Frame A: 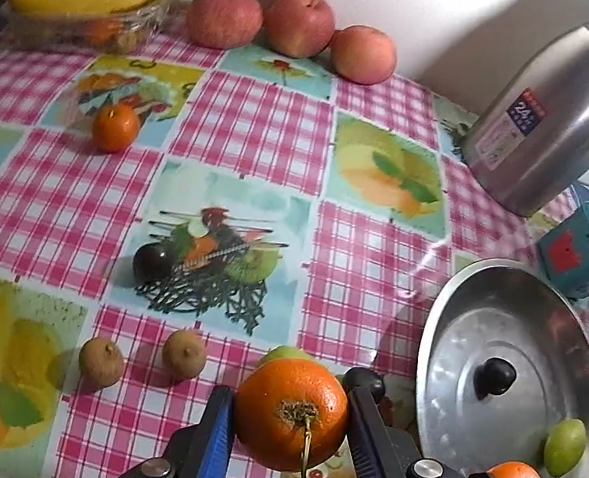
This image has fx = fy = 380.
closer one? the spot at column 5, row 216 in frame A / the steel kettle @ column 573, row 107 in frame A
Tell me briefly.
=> The spot at column 5, row 216 in frame A is closer to the camera.
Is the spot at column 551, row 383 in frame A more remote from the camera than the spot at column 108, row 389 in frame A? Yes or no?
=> yes
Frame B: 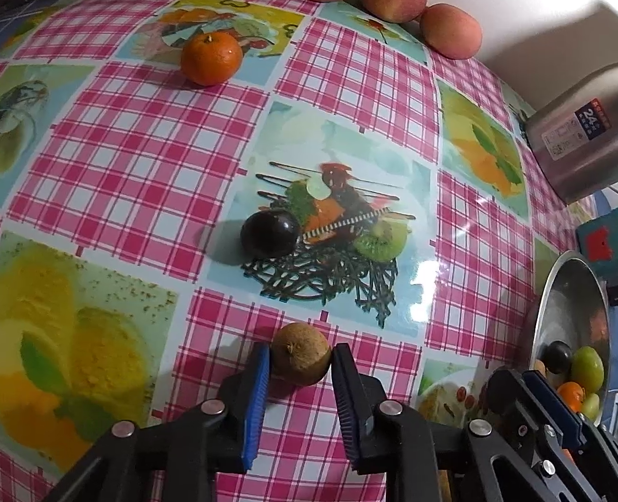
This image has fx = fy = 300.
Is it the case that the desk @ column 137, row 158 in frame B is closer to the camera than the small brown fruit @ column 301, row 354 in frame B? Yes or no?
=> no
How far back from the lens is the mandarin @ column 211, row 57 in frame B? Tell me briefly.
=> I'd say 134mm.
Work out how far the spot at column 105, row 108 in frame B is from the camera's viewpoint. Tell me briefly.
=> Estimated at 134mm.
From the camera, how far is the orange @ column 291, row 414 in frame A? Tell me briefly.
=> The depth is 97mm.
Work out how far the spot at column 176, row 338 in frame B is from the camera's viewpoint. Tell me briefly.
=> It's about 118mm away.
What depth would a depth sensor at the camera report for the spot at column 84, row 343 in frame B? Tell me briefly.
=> The spot at column 84, row 343 in frame B sits about 102mm away.
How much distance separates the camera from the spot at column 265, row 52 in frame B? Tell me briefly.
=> It's about 177mm away.
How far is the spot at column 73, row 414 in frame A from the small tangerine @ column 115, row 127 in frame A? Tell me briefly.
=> Roughly 193mm.
